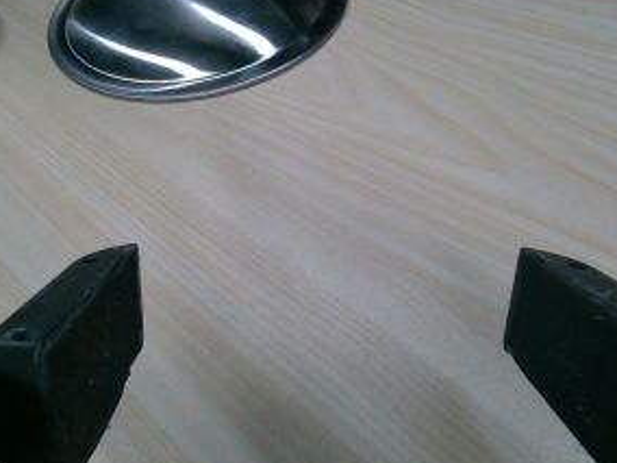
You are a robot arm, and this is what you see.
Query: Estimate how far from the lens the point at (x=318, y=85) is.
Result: Around 19.2 cm.
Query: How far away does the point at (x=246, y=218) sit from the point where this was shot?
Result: Around 15.7 cm.
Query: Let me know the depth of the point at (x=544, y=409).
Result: Around 11.9 cm.
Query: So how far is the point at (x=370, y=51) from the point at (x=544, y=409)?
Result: Around 15.0 cm.
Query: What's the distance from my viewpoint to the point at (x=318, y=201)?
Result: Around 15.9 cm.
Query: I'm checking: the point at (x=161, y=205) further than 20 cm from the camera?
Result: No.
